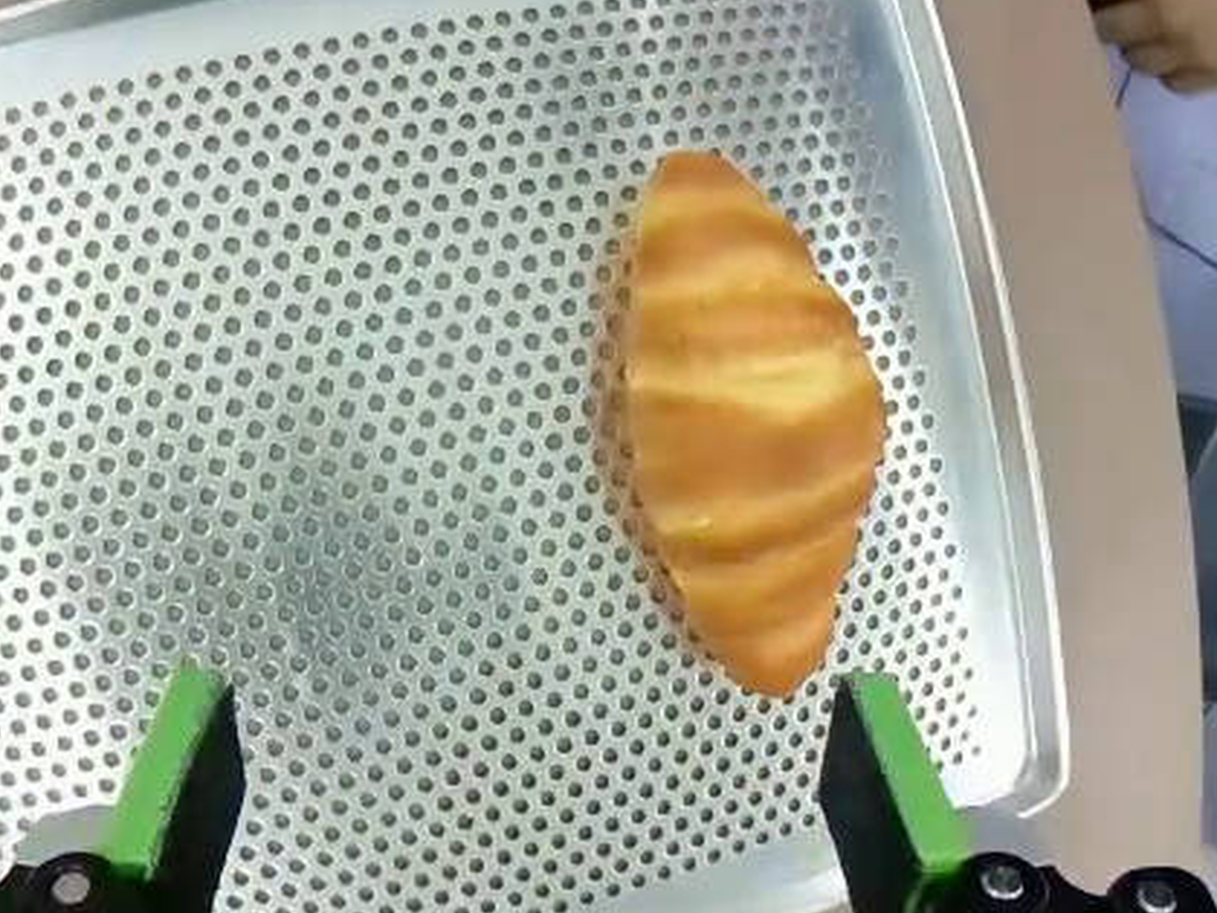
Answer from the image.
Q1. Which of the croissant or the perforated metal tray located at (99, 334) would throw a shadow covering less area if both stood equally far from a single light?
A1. the croissant

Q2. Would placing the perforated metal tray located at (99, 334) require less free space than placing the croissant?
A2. no

